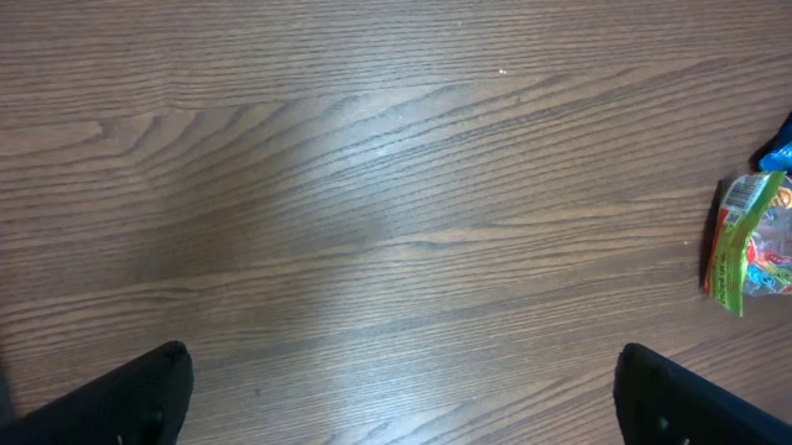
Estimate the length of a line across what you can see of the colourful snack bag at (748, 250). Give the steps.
Real size ≈ 12.1 cm
Opposite edges: (748, 174), (748, 294)
Size in the image = 294 - 174 = 120 px
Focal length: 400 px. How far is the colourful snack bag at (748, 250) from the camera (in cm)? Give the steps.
Depth = focal length * real size / size in the image = 400 * 12.1 / 120 = 40.3 cm
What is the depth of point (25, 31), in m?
0.271
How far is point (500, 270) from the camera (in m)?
0.361
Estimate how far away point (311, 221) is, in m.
0.324
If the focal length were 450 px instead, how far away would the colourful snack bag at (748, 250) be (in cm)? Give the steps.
Depth = focal length * real size / size in the image = 450 * 12.1 / 120 = 45.4 cm
